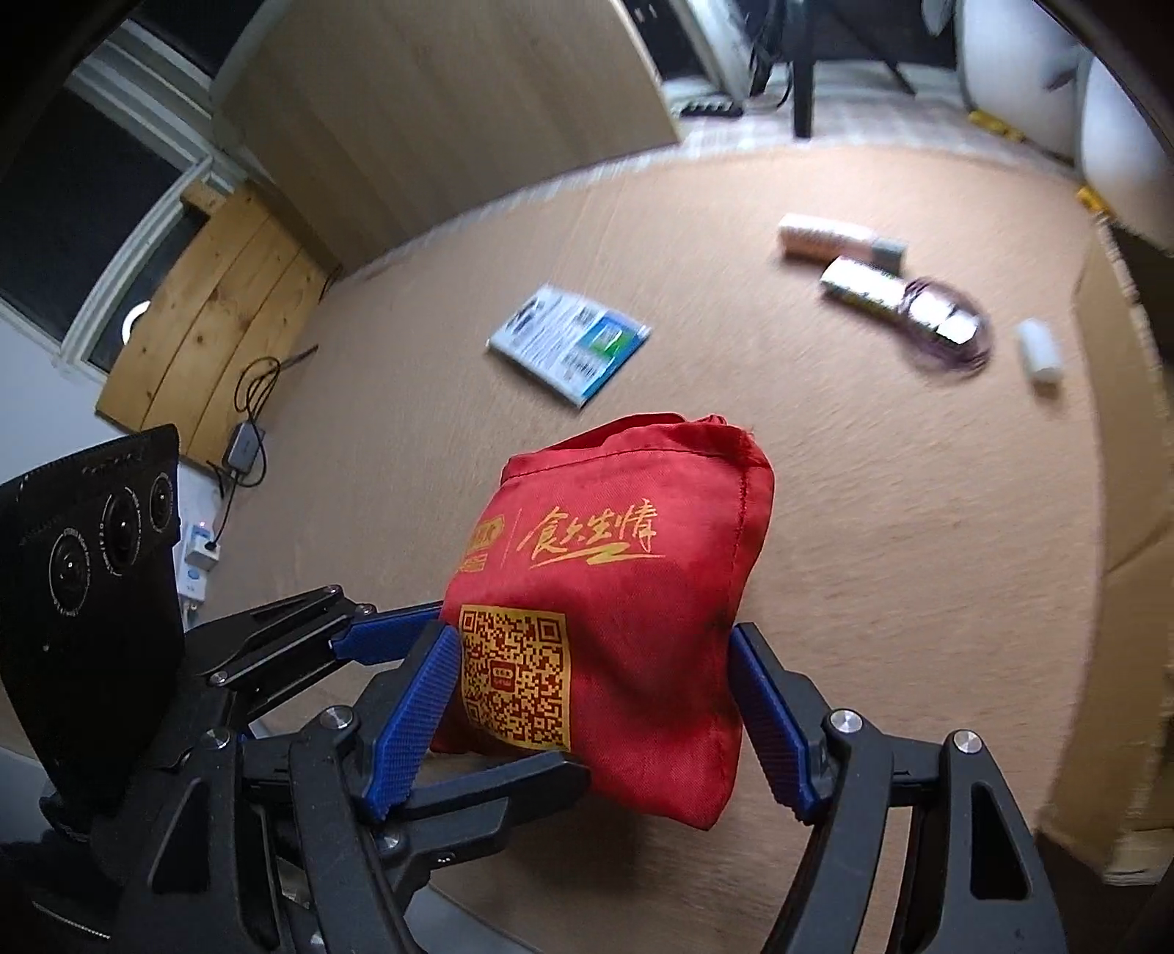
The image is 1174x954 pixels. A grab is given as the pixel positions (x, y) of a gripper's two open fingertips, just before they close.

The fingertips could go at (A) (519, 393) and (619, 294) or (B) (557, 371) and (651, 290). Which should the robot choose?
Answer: A

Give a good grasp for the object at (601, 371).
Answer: [[518, 384], [602, 295]]

